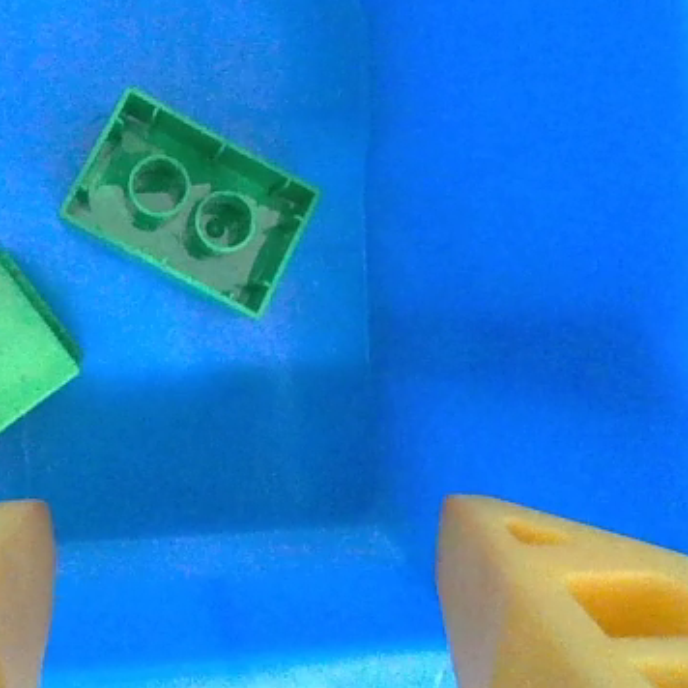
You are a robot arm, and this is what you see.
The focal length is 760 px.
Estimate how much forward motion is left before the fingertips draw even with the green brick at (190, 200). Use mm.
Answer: approx. 90 mm
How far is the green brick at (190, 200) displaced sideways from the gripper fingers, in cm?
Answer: left: 1.2 cm
